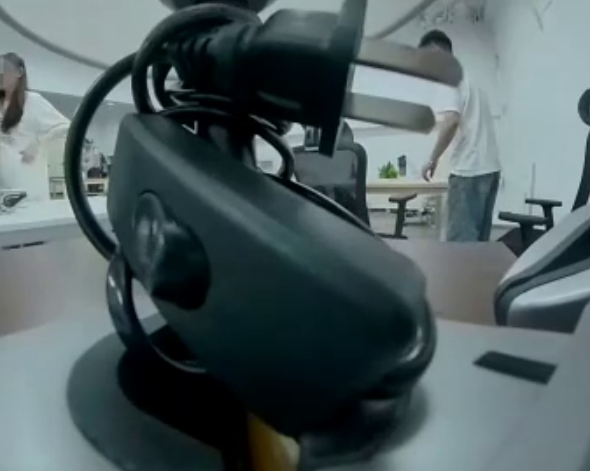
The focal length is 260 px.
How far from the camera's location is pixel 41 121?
84.6 cm

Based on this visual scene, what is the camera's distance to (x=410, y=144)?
4.130m

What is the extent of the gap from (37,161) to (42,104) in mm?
317

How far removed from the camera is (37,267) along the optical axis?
0.316 metres

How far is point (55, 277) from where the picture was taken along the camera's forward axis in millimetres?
299

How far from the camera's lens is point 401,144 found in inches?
164.24

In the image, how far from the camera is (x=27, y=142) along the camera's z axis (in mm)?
822

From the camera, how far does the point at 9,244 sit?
1.671 ft

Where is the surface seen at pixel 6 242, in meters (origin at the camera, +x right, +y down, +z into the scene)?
(-0.811, 0.086, 0.497)

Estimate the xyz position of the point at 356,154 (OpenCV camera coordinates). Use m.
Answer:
(0.293, -0.359, 1.207)

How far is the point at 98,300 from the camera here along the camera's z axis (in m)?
0.275

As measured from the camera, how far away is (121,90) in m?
3.490

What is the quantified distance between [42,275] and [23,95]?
4.114ft

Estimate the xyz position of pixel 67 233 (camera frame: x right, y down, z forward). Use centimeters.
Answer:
(-72.0, 3.9, 66.7)
